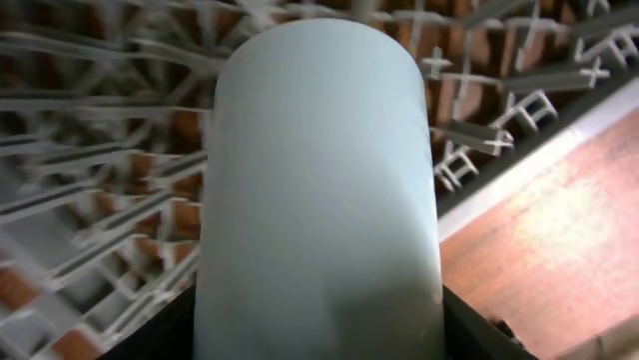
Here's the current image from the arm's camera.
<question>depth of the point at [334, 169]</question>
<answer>2.7 inches.</answer>
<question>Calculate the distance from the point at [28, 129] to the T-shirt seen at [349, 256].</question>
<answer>Not visible.</answer>
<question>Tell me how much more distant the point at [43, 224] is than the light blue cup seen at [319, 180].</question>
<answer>8.4 inches.</answer>
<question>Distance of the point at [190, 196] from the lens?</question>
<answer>11.0 inches.</answer>
